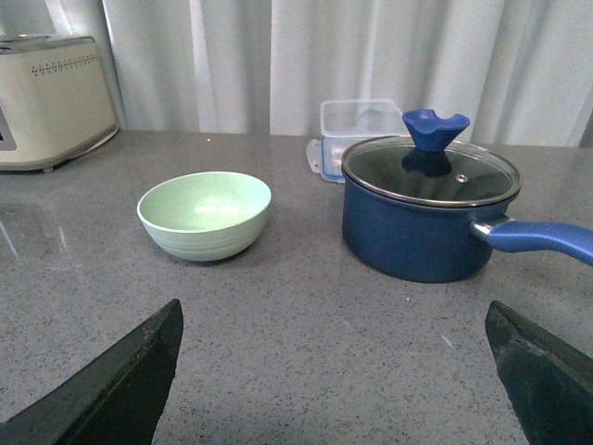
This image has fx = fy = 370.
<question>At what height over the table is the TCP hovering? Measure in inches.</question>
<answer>6.1 in</answer>
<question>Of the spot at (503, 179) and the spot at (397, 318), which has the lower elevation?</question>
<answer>The spot at (397, 318)</answer>
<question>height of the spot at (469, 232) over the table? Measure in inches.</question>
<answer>2.4 in</answer>
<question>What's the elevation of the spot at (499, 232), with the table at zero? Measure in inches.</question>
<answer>2.8 in</answer>
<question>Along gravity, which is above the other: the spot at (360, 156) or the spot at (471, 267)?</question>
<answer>The spot at (360, 156)</answer>
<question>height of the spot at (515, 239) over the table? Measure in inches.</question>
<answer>2.9 in</answer>
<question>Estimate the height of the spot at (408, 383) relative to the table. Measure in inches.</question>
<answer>0.0 in</answer>
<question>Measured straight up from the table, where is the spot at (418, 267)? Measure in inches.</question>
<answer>0.7 in</answer>
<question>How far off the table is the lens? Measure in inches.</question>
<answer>8.9 in</answer>
